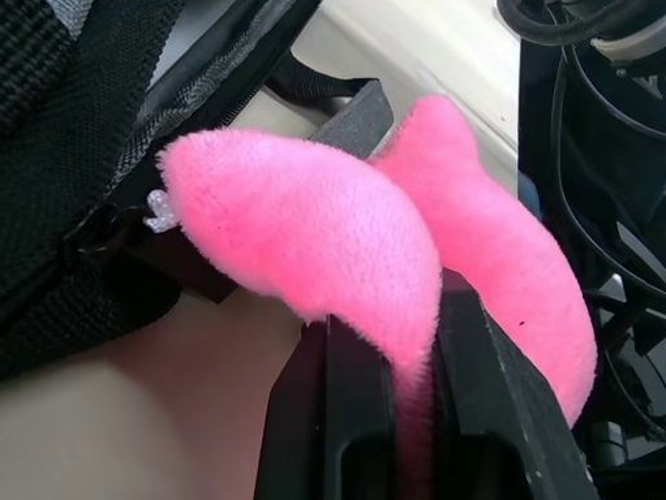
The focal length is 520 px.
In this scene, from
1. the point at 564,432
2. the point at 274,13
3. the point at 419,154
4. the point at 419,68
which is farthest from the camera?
the point at 419,68

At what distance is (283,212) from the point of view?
7.3cm

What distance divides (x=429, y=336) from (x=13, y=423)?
6.9cm

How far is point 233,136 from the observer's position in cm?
7.9

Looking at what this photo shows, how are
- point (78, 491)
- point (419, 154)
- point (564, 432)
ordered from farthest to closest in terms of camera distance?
point (419, 154)
point (78, 491)
point (564, 432)

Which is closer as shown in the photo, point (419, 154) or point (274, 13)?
point (419, 154)

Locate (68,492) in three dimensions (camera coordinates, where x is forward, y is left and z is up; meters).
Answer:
(0.084, 0.043, -0.039)

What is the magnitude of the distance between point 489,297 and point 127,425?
0.235ft

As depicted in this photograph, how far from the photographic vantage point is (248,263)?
0.242 ft

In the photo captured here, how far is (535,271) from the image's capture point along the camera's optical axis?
10.1cm

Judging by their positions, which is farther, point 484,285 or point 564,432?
point 484,285

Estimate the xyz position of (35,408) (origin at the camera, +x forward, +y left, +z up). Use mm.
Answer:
(87, 50, -26)

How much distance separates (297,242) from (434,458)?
0.03 m

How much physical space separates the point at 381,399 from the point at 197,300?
65 millimetres

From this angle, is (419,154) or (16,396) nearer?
(16,396)

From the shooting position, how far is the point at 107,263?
0.313 feet

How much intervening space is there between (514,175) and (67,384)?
225 millimetres

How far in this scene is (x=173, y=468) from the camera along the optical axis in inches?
3.69

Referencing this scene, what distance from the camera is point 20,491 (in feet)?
0.27

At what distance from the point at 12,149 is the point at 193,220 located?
3.9 centimetres

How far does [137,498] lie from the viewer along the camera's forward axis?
89 mm

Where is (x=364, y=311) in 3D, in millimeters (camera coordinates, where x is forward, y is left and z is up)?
(66, -4, -8)

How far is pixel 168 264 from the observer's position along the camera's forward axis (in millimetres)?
96
